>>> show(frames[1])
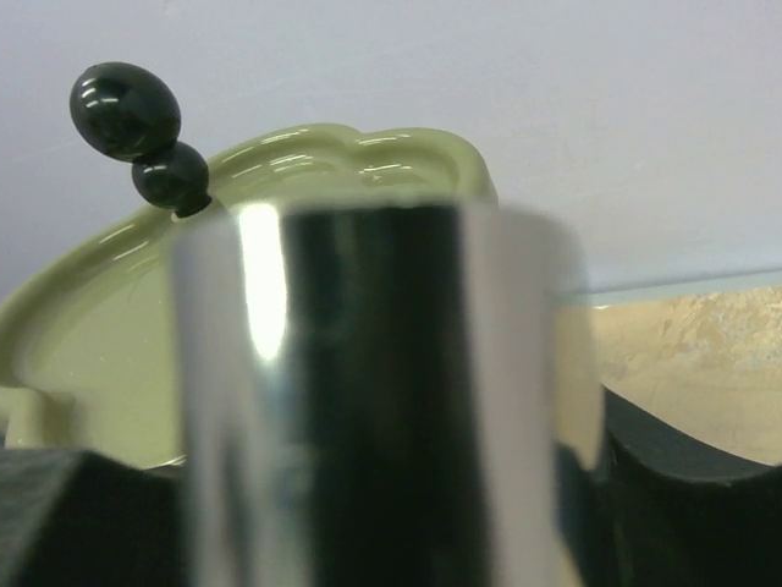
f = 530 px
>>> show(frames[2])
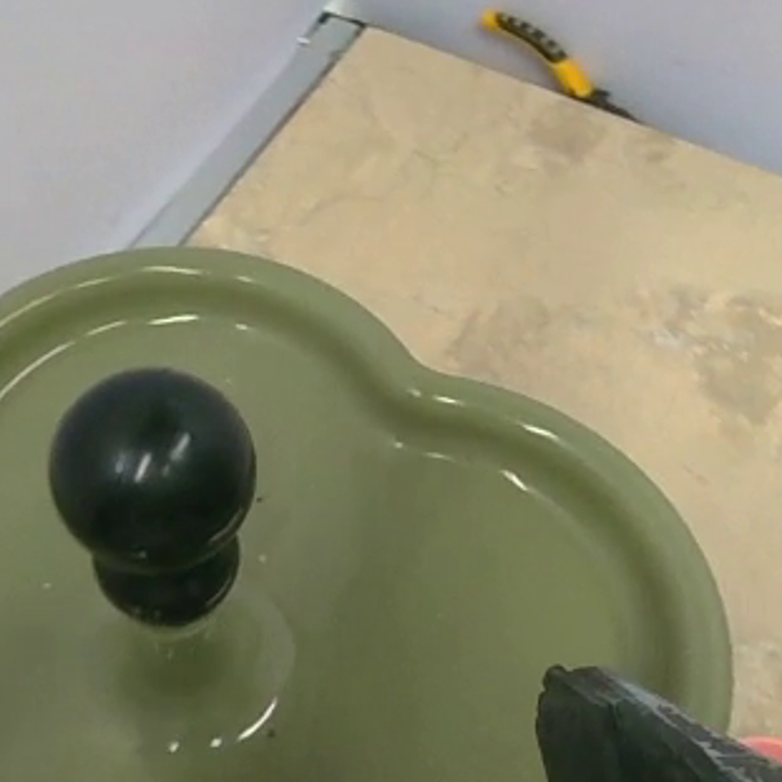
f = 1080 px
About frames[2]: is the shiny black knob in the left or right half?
left

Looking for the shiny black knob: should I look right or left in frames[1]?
left

